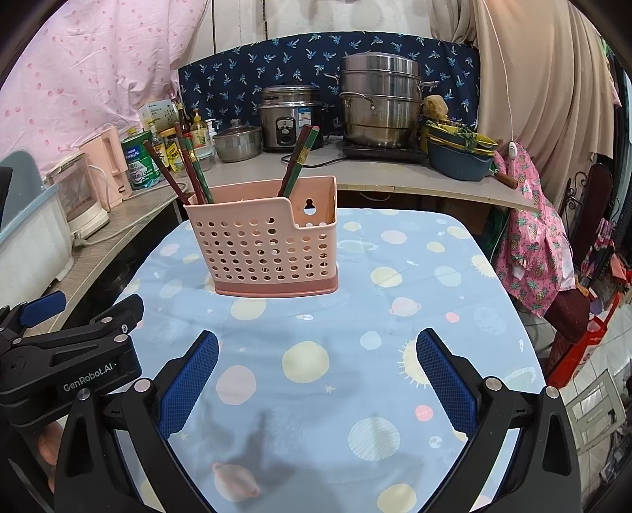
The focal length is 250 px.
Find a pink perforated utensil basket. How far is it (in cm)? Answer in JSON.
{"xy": [264, 244], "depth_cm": 28.6}
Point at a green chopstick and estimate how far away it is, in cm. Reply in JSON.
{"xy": [312, 136], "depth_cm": 20.7}
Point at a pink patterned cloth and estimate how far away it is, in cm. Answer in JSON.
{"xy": [525, 248], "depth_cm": 60.4}
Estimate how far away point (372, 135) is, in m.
0.682
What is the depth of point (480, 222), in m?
0.697
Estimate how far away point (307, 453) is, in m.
0.177
